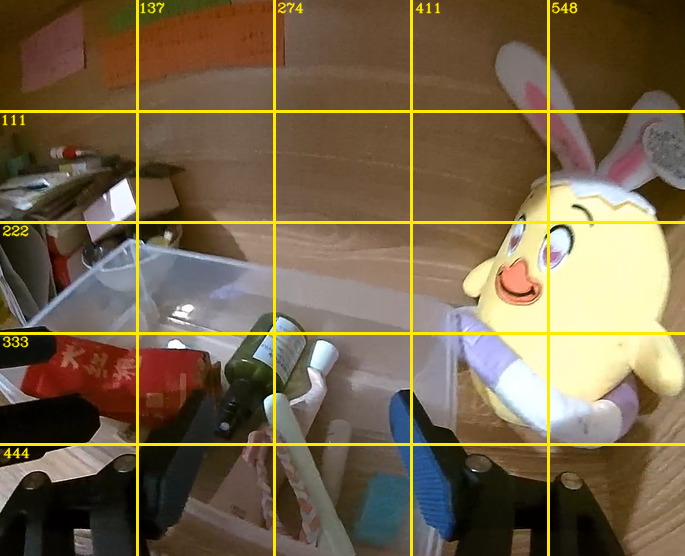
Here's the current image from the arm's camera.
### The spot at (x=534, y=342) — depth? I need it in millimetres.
167 millimetres

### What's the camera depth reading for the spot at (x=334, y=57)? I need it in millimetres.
234 millimetres

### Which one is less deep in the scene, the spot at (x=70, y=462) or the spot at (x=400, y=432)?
The spot at (x=400, y=432)

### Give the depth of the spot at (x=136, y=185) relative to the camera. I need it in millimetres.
258 millimetres

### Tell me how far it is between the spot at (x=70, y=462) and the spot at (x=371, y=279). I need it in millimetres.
307 millimetres

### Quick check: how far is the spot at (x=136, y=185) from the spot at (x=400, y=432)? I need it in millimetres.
291 millimetres

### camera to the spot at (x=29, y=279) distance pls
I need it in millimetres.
230 millimetres

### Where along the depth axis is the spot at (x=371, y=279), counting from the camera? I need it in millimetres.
335 millimetres

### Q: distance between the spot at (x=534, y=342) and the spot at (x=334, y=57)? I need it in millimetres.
249 millimetres

